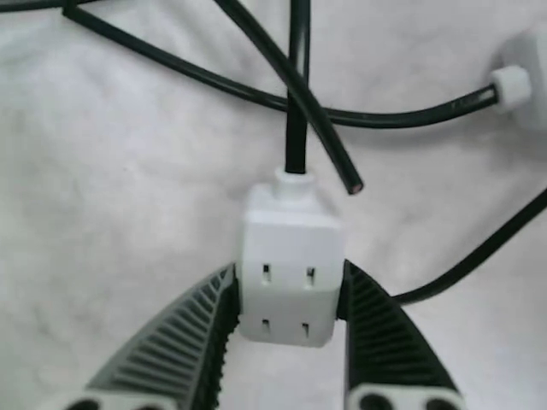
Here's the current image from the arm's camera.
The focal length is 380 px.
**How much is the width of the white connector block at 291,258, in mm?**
27

